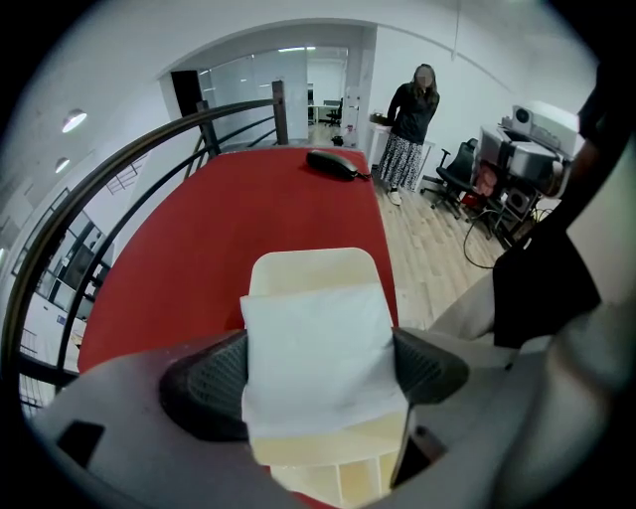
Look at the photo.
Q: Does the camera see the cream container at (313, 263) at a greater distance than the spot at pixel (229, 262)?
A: No
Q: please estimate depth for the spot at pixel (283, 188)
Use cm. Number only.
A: 42.8
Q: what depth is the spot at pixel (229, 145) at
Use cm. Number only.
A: 356.0
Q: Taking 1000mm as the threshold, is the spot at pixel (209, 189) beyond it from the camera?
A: No
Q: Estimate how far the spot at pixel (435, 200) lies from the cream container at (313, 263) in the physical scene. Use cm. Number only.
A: 255.5
